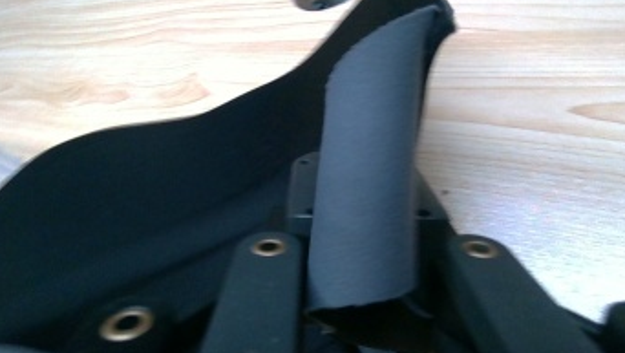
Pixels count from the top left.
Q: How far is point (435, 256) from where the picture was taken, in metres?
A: 0.079
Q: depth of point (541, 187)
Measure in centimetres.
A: 13.2
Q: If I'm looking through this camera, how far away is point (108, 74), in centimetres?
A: 28.6
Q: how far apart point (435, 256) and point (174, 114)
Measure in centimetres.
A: 19.0
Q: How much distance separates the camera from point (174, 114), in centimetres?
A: 22.9
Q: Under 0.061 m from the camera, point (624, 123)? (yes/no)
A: No.
